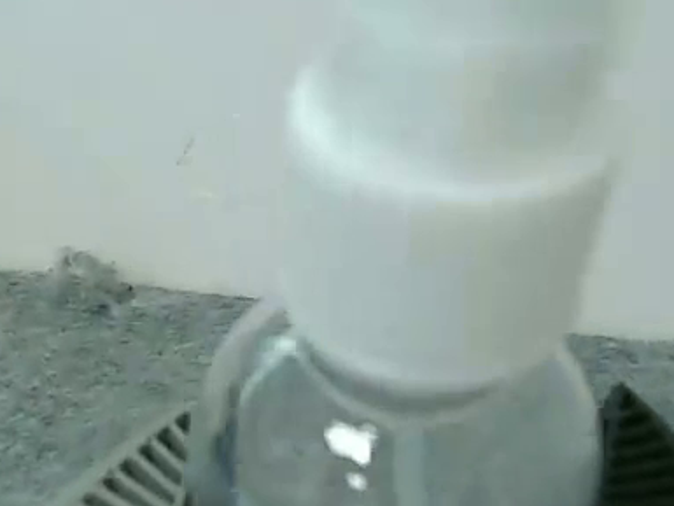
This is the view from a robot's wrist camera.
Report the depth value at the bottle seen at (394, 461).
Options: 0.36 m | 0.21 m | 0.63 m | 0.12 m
0.12 m
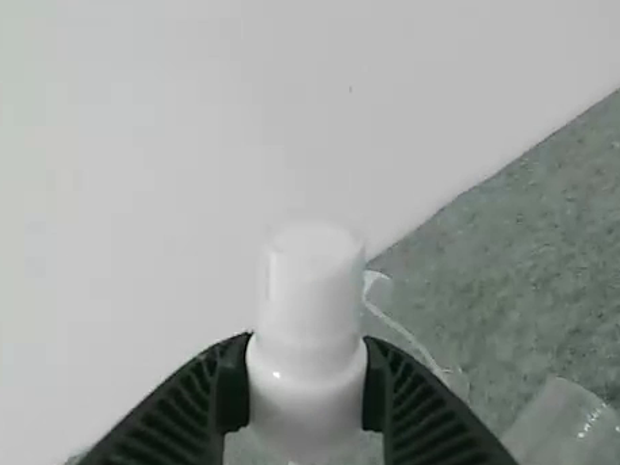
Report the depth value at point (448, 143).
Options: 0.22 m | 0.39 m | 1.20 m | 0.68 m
0.39 m
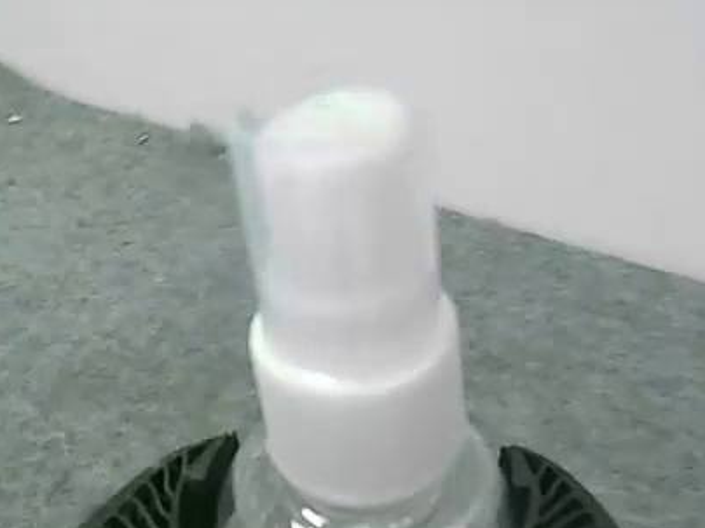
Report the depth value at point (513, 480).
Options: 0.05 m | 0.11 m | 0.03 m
0.11 m
